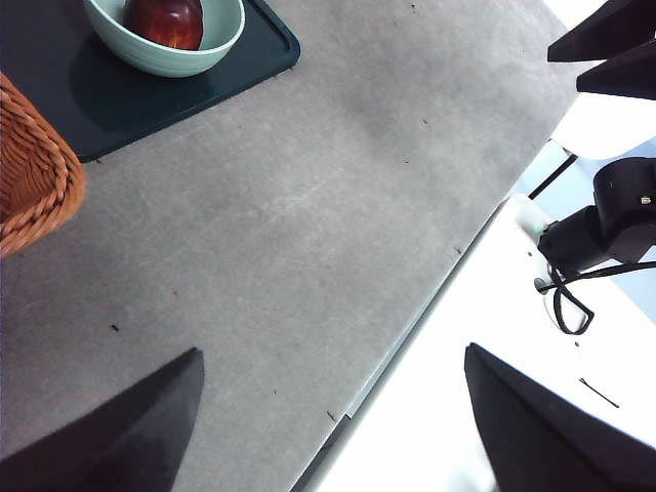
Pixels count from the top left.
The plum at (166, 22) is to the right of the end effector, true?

No.

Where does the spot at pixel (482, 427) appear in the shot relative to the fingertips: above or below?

Below.

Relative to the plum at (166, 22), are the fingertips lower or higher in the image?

Lower.

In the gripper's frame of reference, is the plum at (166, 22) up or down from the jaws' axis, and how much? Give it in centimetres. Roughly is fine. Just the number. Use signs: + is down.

-11

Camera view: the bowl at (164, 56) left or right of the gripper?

left

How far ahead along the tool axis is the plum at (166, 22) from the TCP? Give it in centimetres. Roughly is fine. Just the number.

28

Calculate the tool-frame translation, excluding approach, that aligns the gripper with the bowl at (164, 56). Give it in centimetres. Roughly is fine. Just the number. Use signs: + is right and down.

-12, -8

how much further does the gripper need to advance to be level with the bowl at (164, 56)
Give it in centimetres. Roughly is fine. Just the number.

26

